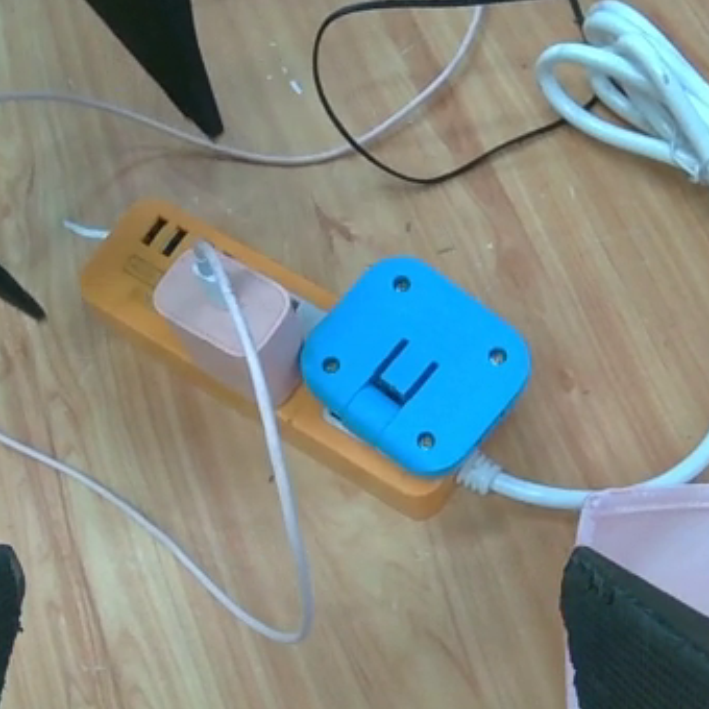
Picture this frame reflected across its vertical center line. On which side of the blue plug adapter, left or right, does the pink plug land? Answer: right
Put a dot at the midpoint of the orange power strip and the blue plug adapter: is the blue plug adapter to the dot's left or right? Answer: right
Reading the image from its top edge downward, does the orange power strip come after the blue plug adapter? Answer: no
In a list sorted by decreasing x-coordinate, would an object exactly at the image centre come before or after the orange power strip? Answer: before
